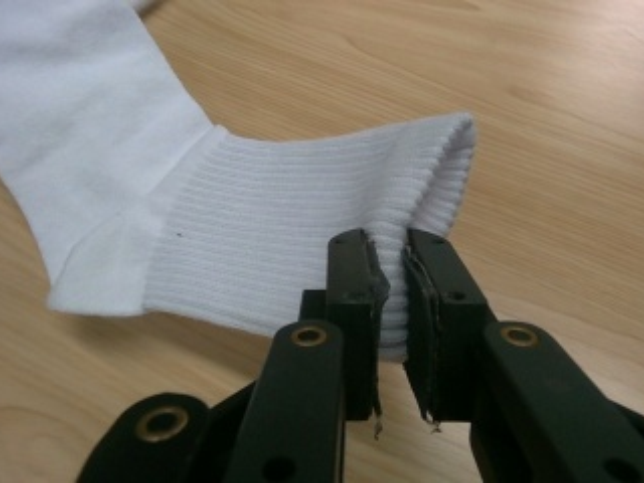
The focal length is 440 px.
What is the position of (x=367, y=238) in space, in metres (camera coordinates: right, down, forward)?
(0.010, -0.001, 0.098)

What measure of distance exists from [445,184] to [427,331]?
53 mm

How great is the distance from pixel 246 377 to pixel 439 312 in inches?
4.13

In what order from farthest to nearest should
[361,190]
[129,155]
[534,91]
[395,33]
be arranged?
1. [395,33]
2. [534,91]
3. [129,155]
4. [361,190]

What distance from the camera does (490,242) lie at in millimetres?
171

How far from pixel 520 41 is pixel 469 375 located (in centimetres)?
20.8

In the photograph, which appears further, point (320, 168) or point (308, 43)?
point (308, 43)

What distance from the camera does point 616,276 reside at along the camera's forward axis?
0.517 ft

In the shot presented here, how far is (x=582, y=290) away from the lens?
15.7 centimetres

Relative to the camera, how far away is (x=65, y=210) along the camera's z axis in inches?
7.01

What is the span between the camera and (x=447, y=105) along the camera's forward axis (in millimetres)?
206

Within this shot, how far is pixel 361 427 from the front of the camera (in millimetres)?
147

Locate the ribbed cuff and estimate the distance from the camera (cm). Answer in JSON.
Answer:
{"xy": [254, 220], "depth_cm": 14.0}

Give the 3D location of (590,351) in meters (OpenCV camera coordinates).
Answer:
(0.094, 0.038, 0.147)

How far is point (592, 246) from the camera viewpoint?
0.539ft

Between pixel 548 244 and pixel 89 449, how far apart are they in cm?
18.4

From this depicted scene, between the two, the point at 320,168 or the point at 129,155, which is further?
the point at 129,155

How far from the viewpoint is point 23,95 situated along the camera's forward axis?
19.1 centimetres
